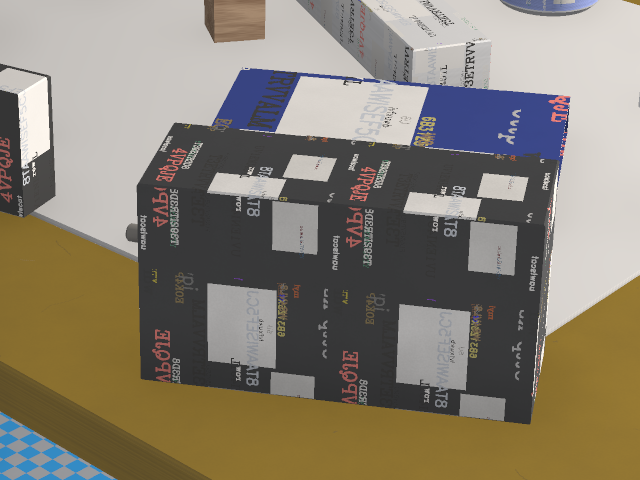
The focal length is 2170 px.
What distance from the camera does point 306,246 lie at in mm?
893

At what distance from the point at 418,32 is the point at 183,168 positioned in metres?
0.311

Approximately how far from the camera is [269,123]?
111.7 cm

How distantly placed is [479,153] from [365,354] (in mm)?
99

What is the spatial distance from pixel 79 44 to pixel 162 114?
0.361 ft

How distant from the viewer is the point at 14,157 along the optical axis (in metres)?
1.050

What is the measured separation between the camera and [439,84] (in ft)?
3.870

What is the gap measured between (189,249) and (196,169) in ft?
0.111

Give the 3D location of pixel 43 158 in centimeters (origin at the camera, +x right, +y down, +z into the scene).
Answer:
(-13.6, -4.0, 106.7)

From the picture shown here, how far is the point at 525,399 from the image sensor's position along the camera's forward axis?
907 millimetres

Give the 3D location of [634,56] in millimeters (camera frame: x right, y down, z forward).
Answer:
(183, -107, 1261)

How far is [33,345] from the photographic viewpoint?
963 millimetres

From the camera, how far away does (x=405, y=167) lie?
0.913 m

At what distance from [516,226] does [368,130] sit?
252 millimetres

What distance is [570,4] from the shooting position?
130.8cm

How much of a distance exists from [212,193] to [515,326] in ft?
0.445

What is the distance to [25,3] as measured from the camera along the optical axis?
51.78 inches

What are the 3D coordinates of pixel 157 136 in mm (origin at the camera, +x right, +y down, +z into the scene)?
(-86, -55, 1151)
